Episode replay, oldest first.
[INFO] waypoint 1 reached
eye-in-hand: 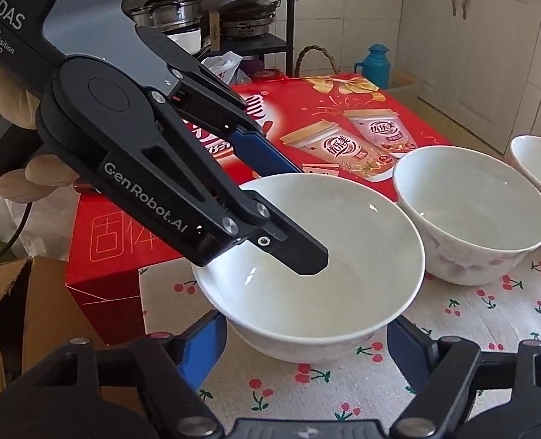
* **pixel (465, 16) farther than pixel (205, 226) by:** 106 cm
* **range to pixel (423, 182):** 24 cm
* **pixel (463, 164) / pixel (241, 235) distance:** 19 cm
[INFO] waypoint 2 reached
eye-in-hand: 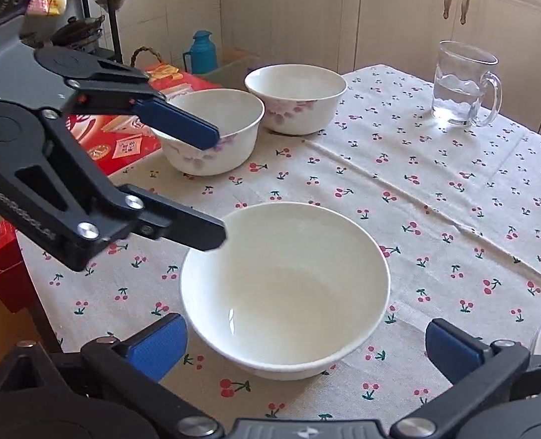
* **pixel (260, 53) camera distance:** 171 cm
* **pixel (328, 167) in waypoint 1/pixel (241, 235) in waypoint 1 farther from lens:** pixel (328, 167) in waypoint 1
